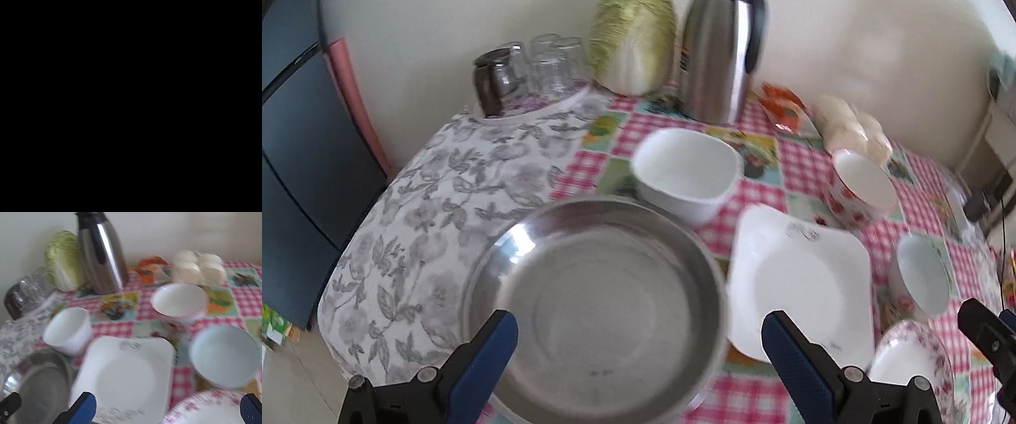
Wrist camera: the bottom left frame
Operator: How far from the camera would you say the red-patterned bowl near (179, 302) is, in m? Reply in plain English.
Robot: From where the picture was taken, the red-patterned bowl near (179, 302) is about 0.387 metres away.
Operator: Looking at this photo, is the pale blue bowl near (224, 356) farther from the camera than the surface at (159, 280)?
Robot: No.
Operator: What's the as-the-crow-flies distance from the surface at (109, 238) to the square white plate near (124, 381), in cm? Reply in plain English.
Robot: Between the surface at (109, 238) and the square white plate near (124, 381), the distance is 36.6 centimetres.
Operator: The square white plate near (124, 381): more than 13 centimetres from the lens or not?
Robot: Yes.
